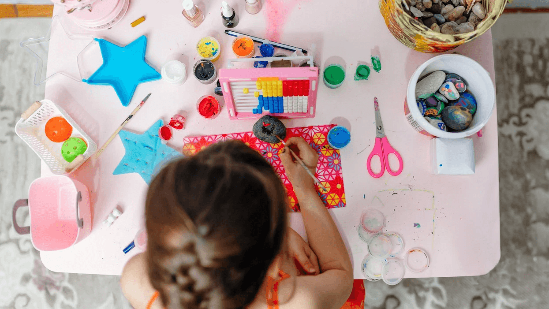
What's your best estimate of how long the red patterned craft paper at <271, 155> is (centimetres)? No need to be exact. Answer in a sentence. That's around 26 centimeters.
Tell me if the pink storage bin at <56, 213> is wider than 30 centimeters. (Y/N) N.
The bowl of painted rock at <464, 98> — how wide is it in reality (centimetres)? No need to be exact. Tell me briefly. Roughly 14 centimeters.
Measure the width of the white plastic basket at <44, 144> from the image. Answer in centimetres. No need to be exact. Answer in a sentence. My estimate is 8 centimeters.
Report the point-to-point distance between the red patterned craft paper at <271, 155> and the white plastic basket at <44, 144>. Answer in centimetres. No need to be exact. Tell me briefly. Just about 38 centimeters.
How far is the bowl of painted rock at <464, 98> away from the pink scissors at <382, 149> (centimetres)? No need to be exact. Tell me briefly. Somewhere around 14 centimeters.
